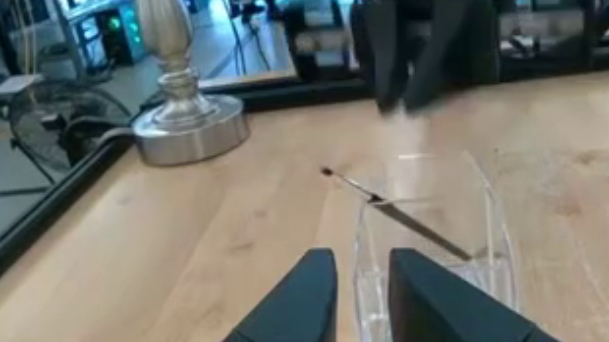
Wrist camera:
So how far away from us is pixel column 429, row 295 in this picture? (Unit: mm) 85mm.
Where along the depth axis is pixel column 509, row 266, counting from the camera? (Unit: mm) 401mm.
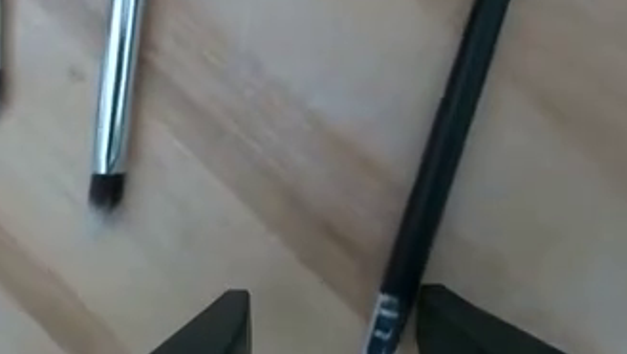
So how far away from us is pixel column 304, row 113 in this picture? (Unit: mm) 99mm.
Where along the depth axis is pixel column 121, row 79, counting from the camera? (Unit: mm) 99mm.
